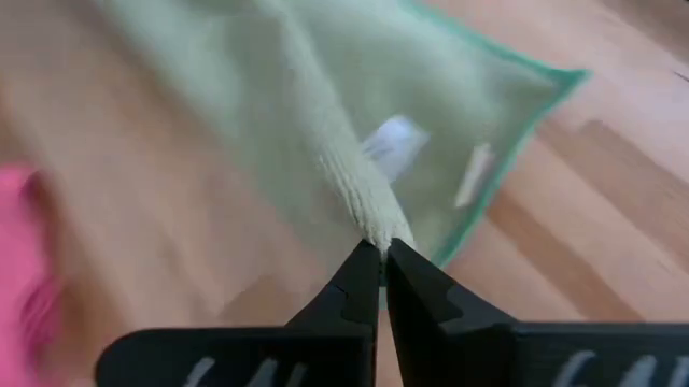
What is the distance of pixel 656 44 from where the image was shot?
166 mm

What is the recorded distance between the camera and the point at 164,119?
209 mm

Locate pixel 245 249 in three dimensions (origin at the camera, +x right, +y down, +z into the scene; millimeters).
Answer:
(-55, 29, 184)

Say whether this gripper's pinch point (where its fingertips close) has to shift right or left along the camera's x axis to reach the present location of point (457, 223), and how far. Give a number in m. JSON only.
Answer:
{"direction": "right", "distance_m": 0.040}

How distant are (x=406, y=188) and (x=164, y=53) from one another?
17.4 centimetres

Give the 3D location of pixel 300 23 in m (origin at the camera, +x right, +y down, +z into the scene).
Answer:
(-0.029, -0.100, 0.201)

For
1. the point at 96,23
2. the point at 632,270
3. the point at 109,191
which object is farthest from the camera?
the point at 96,23

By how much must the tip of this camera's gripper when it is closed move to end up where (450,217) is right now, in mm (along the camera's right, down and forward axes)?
(37, -8, 58)

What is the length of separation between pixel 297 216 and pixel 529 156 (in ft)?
0.389

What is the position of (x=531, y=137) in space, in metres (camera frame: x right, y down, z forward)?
(0.088, -0.029, 0.169)

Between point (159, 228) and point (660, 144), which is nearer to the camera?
point (660, 144)

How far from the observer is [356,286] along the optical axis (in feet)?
0.237

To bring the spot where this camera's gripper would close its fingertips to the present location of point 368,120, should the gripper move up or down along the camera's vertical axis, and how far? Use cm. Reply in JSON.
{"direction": "up", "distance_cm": 5.8}

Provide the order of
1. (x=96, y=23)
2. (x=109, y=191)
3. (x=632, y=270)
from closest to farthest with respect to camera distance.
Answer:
(x=632, y=270)
(x=109, y=191)
(x=96, y=23)

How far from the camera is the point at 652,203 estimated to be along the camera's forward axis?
0.154 meters

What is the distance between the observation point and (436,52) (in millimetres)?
184

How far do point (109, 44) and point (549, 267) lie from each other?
292 millimetres

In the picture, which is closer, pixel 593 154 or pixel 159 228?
pixel 593 154

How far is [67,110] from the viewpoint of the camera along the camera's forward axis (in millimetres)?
224

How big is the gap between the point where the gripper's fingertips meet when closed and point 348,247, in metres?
0.067

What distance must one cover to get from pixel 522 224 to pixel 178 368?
16.0 centimetres

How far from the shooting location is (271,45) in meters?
0.201

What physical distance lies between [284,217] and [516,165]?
119mm

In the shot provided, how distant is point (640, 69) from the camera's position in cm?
16.6

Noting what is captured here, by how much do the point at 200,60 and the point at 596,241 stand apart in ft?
0.763

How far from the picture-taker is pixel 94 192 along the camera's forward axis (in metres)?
0.208
